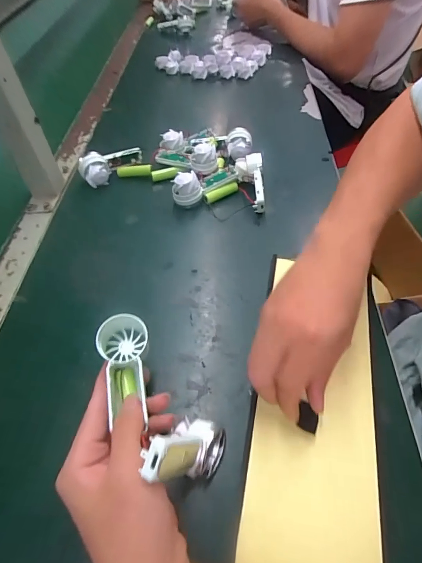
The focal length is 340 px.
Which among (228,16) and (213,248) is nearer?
(213,248)

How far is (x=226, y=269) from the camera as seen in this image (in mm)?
404

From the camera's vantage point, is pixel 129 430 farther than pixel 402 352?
No

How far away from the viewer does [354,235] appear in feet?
0.920

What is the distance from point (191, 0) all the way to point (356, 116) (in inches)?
20.84

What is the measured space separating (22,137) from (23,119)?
0.023 metres

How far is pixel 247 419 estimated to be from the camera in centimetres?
30.4

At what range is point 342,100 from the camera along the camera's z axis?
0.865 m

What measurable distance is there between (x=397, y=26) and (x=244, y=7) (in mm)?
344

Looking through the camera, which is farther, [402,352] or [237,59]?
[237,59]

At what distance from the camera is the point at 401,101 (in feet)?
1.143

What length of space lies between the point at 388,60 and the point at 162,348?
0.879 metres

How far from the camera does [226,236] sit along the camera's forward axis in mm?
432

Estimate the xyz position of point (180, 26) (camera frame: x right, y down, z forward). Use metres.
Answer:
(-0.074, -0.614, 0.815)

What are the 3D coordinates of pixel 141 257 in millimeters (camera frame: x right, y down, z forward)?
(-86, -29, 415)

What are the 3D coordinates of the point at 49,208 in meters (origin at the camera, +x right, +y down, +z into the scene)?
(-0.220, -0.100, 0.462)

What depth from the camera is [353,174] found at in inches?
12.97

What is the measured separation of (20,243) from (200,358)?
0.281 meters

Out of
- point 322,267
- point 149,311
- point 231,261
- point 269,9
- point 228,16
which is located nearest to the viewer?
point 322,267

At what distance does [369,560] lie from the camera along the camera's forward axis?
236 millimetres

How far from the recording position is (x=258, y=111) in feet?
2.034

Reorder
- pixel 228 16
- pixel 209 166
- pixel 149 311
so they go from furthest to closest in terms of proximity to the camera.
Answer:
pixel 228 16 > pixel 209 166 > pixel 149 311
